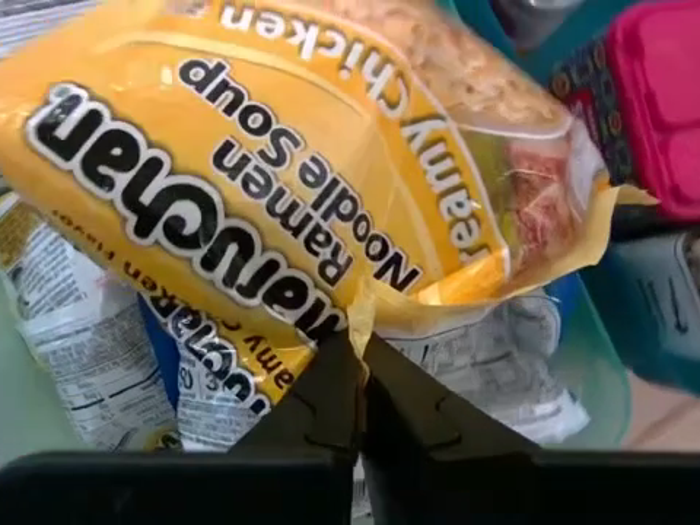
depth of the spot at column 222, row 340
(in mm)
100 millimeters.
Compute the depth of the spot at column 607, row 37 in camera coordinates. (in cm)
14.7 centimeters.
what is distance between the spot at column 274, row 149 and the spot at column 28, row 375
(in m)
0.147 meters.
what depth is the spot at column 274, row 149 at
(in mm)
95 millimeters.
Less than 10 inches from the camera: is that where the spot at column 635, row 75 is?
Yes.
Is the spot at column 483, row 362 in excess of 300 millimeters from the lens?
No.
